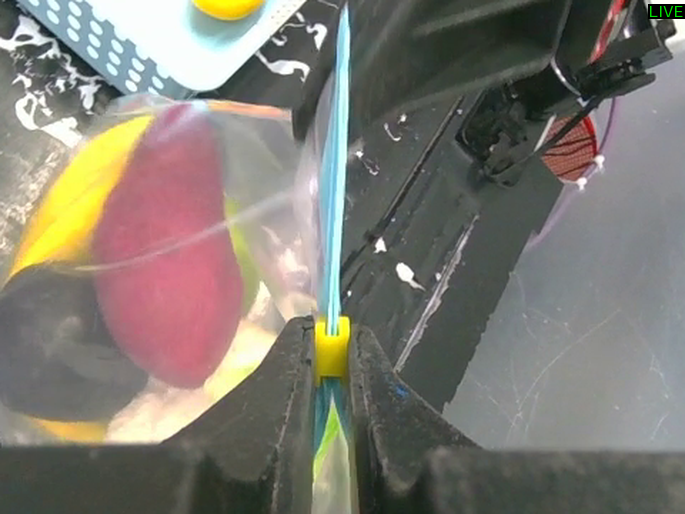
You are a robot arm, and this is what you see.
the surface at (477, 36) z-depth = 17 cm
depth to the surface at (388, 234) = 49 cm
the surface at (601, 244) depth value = 59 cm
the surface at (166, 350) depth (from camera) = 21 cm
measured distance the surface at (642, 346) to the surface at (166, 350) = 52 cm
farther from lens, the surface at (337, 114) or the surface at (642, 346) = the surface at (642, 346)
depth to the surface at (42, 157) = 38 cm
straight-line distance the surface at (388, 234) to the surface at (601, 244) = 24 cm
